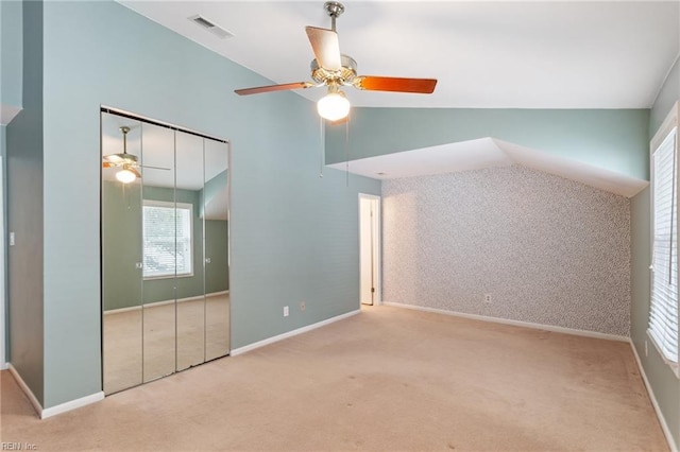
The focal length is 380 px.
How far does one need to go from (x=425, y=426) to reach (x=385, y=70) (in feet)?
9.23

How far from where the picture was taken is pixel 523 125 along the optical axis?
12.4ft

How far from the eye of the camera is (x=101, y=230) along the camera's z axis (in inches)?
114

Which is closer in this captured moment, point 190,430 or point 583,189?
point 190,430

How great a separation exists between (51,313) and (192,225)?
1.30 m

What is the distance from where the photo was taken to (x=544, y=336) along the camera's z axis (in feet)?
15.1

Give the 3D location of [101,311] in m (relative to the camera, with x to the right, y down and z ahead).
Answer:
(-1.82, 0.65, 2.87)

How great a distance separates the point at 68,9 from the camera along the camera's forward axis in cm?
271

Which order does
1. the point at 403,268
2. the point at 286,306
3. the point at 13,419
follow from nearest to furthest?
the point at 13,419
the point at 286,306
the point at 403,268

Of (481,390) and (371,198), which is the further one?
(371,198)

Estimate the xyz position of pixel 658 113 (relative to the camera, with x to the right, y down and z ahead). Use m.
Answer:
(2.38, -0.84, 2.80)

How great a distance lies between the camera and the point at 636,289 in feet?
12.7

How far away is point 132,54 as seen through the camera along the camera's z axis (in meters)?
3.07

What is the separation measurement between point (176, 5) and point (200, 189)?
5.04ft

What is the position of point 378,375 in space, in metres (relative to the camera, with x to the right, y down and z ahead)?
(0.35, 1.34, 3.36)

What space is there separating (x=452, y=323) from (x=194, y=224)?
371cm

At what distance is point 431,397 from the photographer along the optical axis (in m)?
2.90

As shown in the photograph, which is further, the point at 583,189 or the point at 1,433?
the point at 583,189

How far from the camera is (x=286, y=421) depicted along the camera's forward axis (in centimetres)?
255

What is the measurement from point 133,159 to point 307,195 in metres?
2.20

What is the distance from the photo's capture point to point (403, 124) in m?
4.61

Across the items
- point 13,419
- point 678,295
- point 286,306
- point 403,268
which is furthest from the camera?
point 403,268

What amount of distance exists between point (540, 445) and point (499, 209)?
11.9ft
